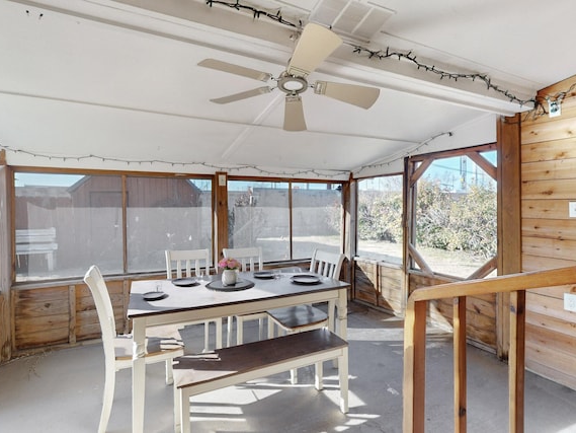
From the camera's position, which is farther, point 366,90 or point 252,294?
point 252,294

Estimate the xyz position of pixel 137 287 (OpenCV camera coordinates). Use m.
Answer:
(-1.28, 0.60, 2.62)

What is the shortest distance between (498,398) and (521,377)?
222 cm

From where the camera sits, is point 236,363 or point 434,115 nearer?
point 236,363

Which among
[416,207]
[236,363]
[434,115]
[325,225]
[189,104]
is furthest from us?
[325,225]

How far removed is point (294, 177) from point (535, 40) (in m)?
3.15

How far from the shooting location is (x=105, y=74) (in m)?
2.05

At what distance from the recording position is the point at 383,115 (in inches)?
124

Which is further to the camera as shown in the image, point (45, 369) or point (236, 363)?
point (45, 369)

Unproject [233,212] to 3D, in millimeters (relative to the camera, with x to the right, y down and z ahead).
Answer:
(-772, -58, 4380)

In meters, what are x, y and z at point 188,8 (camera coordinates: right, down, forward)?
(-0.47, -0.98, 1.46)

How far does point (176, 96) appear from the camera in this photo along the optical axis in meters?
2.44

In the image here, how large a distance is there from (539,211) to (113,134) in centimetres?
405

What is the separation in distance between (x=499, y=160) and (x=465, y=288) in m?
2.79

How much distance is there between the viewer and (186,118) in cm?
283

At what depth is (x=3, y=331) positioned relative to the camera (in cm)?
301

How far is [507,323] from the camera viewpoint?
313 cm

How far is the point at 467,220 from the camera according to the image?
12.1 feet

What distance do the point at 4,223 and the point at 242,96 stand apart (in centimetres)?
294

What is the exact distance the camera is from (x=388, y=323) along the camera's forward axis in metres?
4.11

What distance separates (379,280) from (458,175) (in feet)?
5.97

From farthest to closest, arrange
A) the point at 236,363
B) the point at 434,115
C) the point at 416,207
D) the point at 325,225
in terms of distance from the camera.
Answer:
the point at 325,225 > the point at 416,207 > the point at 434,115 > the point at 236,363

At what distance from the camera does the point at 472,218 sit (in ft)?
11.9
